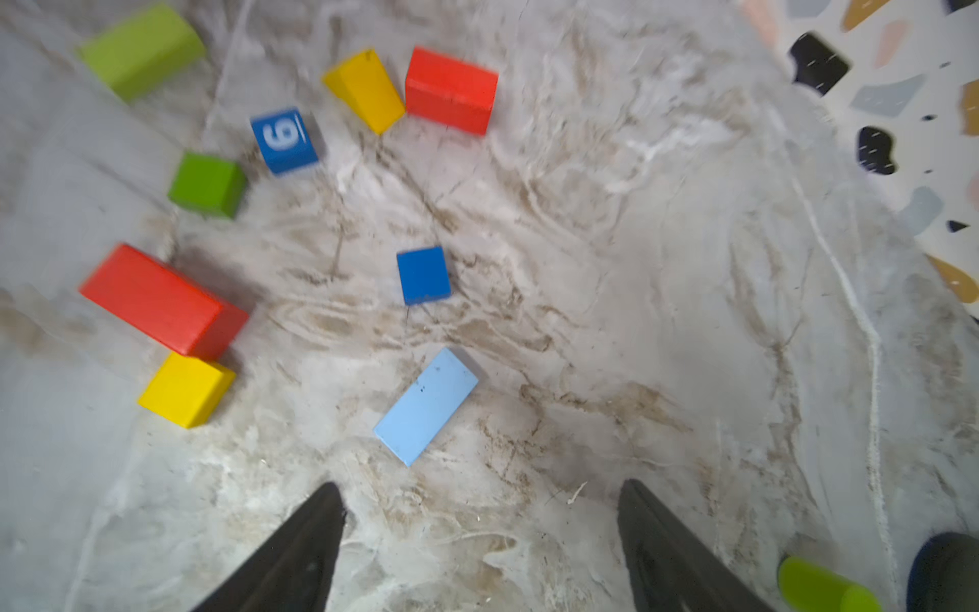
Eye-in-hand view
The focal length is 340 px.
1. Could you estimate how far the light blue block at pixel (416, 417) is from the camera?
20 centimeters
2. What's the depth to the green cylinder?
21 centimeters
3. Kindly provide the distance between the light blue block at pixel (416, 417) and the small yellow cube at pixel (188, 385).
12 centimeters
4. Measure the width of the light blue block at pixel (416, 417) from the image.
3 centimeters
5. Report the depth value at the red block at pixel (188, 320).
18 centimeters
